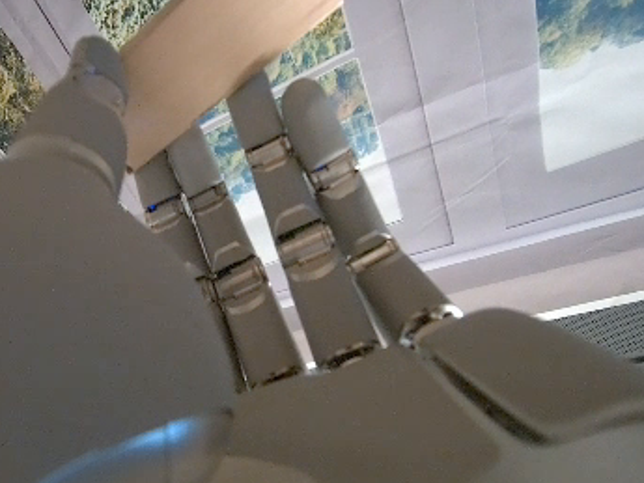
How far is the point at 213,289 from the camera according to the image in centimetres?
12.0

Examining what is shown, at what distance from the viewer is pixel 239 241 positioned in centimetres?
12.7

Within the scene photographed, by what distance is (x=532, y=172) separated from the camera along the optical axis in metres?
0.553

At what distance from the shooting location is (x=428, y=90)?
1.608ft

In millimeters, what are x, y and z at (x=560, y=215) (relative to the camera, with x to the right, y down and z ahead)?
(266, -25, 587)

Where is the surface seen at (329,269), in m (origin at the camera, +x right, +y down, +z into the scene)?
(0.001, 0.007, 0.113)

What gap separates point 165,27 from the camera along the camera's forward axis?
0.359ft

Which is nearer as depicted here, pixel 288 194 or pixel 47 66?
pixel 288 194

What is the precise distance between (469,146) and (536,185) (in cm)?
9.4

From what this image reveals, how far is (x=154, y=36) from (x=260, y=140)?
4.0 cm

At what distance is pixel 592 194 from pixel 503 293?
0.490 ft

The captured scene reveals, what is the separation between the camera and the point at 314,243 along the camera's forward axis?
116 mm

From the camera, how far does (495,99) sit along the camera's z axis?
50.2cm

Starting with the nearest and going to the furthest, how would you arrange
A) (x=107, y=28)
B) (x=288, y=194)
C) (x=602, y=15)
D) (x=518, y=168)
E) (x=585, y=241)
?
(x=288, y=194) → (x=107, y=28) → (x=602, y=15) → (x=518, y=168) → (x=585, y=241)

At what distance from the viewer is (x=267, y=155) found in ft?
0.411

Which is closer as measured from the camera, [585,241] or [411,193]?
[411,193]

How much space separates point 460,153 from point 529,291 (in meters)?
0.229

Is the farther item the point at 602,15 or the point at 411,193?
the point at 411,193

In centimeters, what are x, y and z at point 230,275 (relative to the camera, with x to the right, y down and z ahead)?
(-2.8, 0.9, 12.2)

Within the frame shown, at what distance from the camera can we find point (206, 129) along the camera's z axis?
1.616 feet

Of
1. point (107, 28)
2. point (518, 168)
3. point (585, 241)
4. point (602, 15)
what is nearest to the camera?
point (107, 28)

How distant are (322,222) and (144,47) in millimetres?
67

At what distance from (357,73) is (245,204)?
0.628ft
